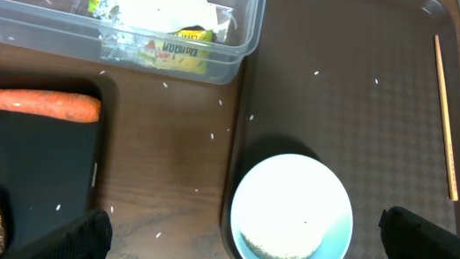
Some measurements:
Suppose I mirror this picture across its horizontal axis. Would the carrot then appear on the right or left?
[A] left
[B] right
[A] left
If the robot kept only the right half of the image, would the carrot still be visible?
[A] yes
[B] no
[B] no
